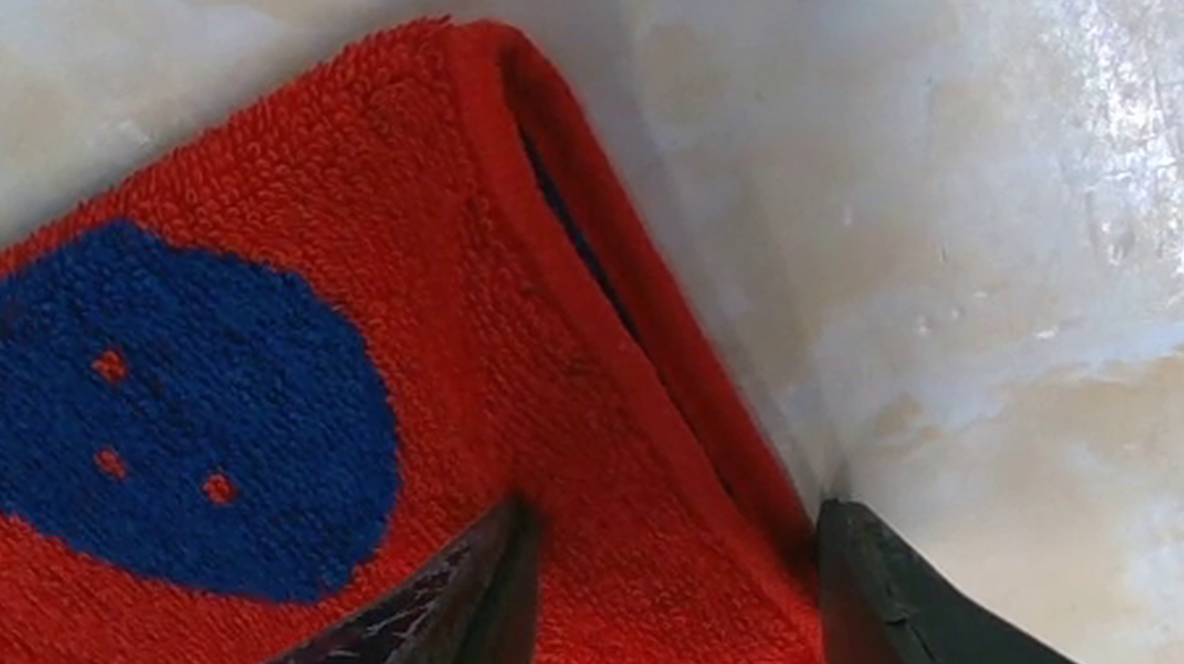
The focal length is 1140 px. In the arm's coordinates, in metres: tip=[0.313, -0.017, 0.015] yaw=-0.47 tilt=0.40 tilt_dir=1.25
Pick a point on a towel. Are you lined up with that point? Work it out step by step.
Towel: at (158, 436)
Where the gripper would land: (682, 520)
Error right in the picture ≈ -0.066 m
Error up in the picture ≈ 0.011 m
Picture right, in the arm's axes = (cos(yaw), sin(yaw)) = (cos(-0.47), sin(-0.47)) = (0.892, -0.453)
Picture up, in the arm's axes = (-sin(yaw), cos(yaw)) = (0.453, 0.892)
Move = error right × picture right + error up × picture up = -0.066 × (0.892, -0.453) + 0.011 × (0.453, 0.892) = (-0.054, 0.040) m
Goal = tip + move = (0.313, -0.017) + (-0.054, 0.040) = (0.259, 0.023) m
Length of the move = √((-0.054)² + 0.040²) = 0.067 m
Lined up (within 0.02 m)? 0.067 ≥ 0.02, so no
